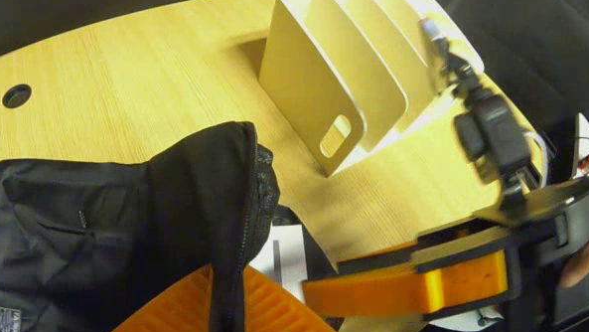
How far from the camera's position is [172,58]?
0.502 meters

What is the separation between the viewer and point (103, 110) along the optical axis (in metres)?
0.415

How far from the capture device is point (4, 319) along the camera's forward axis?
0.184 meters

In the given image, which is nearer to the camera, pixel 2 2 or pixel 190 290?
pixel 190 290

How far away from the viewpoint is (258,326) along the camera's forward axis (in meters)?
0.093

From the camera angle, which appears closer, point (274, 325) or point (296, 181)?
point (274, 325)

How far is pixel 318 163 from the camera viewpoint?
0.466m

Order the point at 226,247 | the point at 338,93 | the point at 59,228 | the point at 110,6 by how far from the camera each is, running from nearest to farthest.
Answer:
the point at 226,247 → the point at 59,228 → the point at 338,93 → the point at 110,6

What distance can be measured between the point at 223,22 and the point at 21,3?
41.8cm

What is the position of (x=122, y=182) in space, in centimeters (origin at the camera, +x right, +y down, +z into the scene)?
(-20.5, 2.5, 34.2)

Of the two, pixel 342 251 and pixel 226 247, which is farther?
pixel 342 251

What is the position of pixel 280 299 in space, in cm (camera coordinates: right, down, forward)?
(-0.3, 5.8, 11.2)

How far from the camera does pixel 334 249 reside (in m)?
0.403

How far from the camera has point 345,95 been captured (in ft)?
1.144

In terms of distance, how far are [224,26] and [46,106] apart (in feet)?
1.285

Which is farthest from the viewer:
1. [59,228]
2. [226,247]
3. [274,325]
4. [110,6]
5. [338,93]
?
[110,6]

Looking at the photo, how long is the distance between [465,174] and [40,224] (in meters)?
0.668

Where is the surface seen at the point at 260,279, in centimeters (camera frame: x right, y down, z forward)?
(-1.2, 5.5, 12.6)

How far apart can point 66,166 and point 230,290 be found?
0.332 meters

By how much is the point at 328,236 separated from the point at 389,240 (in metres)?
0.098

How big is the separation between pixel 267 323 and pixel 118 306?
25.3cm

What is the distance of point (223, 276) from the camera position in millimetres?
121

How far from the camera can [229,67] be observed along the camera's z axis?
522 mm
